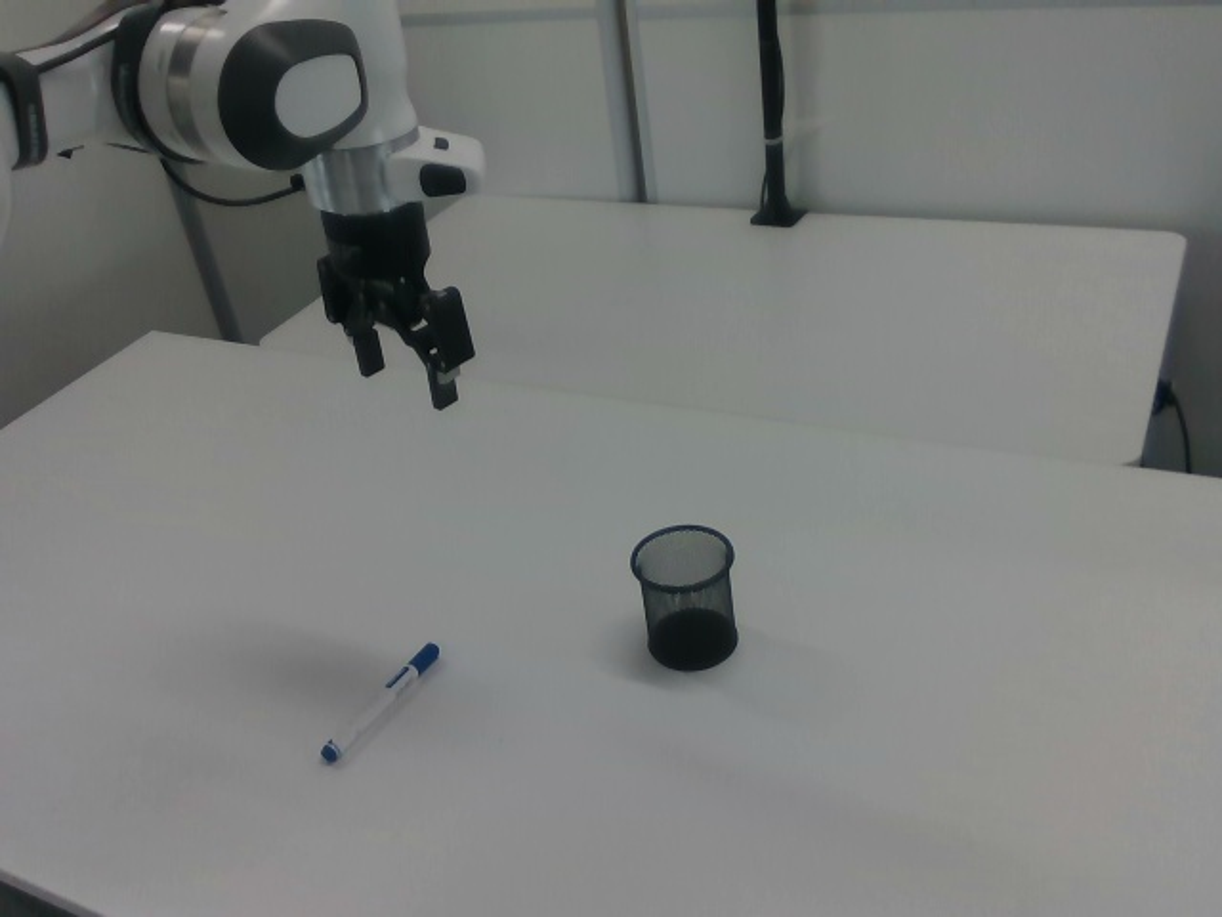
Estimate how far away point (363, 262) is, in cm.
85.4
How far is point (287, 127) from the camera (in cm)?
71.5
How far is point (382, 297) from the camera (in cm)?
88.9
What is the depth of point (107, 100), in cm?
74.1
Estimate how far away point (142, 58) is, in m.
0.723
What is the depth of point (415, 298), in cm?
87.6
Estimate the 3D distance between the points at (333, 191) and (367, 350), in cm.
17.9
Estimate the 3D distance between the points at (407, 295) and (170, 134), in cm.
20.5
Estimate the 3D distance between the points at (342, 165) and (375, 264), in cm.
7.9
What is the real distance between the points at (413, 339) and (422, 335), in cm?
0.9
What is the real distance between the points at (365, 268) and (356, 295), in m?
0.054
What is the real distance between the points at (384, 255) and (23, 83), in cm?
25.6
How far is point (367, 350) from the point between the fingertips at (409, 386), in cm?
4.9
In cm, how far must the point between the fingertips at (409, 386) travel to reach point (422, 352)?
7.0
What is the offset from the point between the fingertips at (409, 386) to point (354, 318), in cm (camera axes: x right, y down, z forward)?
-3.9, -5.3, -2.8
